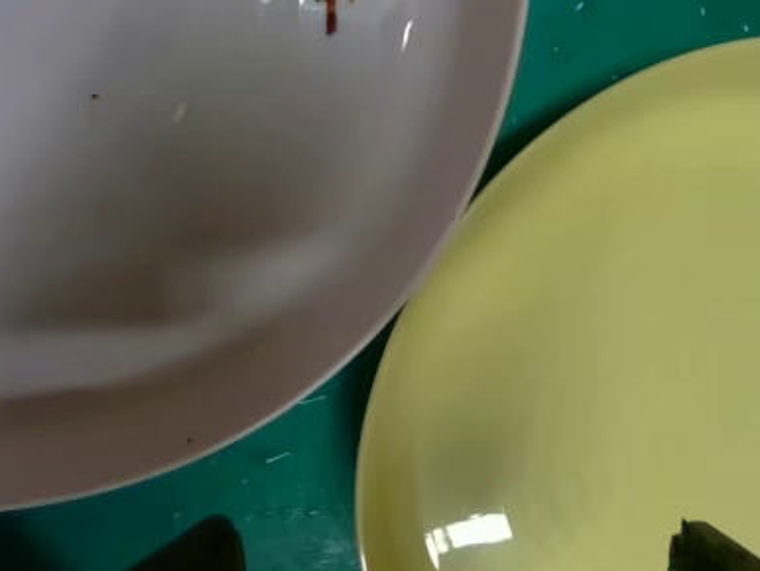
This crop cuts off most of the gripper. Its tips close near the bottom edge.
Specify the displacement of the fingertips to the yellow-rimmed plate at [690, 323], resolved along the gripper's left-right, up-down and forward-back axes. I need it in cm. Round it. Say it as you would aloud.
Answer:
Right six centimetres, up zero centimetres, forward seven centimetres
Identify whether the white plate at [121, 203] is left or right of the gripper in the image.
Answer:
Left
how far forward along the approach axis is the white plate at [121, 203] relative to the finger tips
I need it in cm. Round it. Say it as you would aloud.
Answer:
Five centimetres
As viewed from the wrist camera, by how much is the white plate at [121, 203] above or below the gripper's line, in cm? Round it. Say it as you would aloud.
Answer:
Up four centimetres
